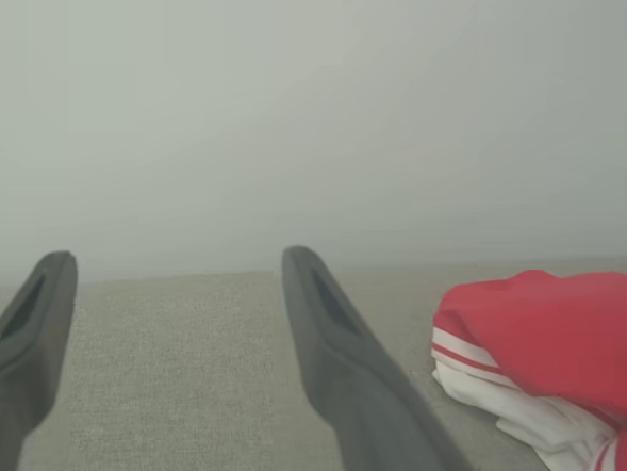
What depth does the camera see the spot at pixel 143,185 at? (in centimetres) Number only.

62

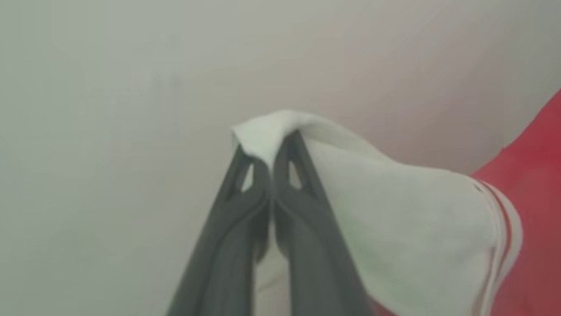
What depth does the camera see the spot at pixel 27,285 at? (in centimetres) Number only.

34

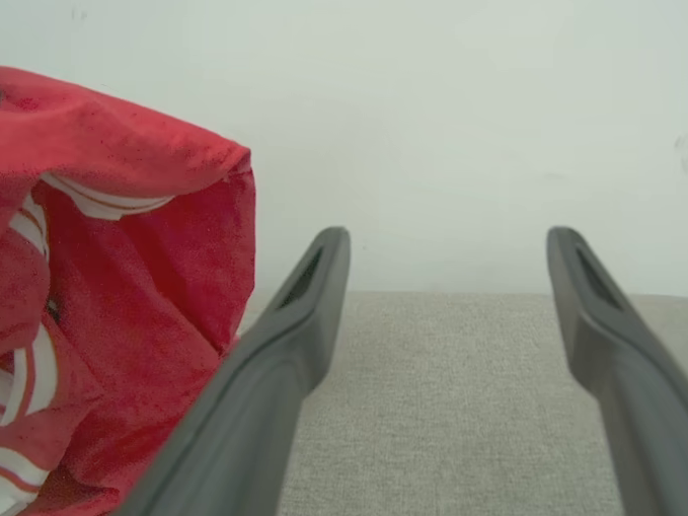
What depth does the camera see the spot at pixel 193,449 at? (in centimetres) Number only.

7

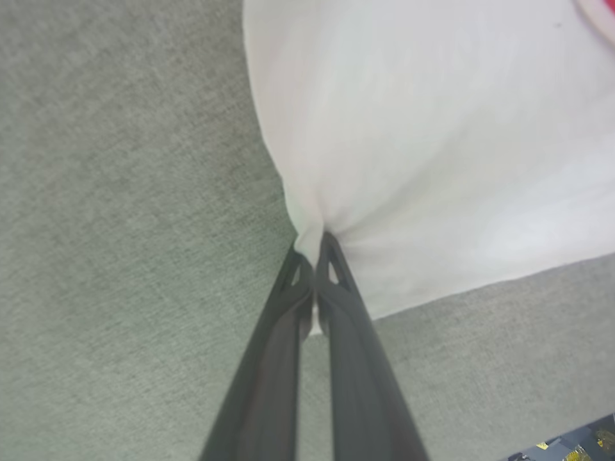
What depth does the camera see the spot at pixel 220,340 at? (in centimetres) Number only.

12

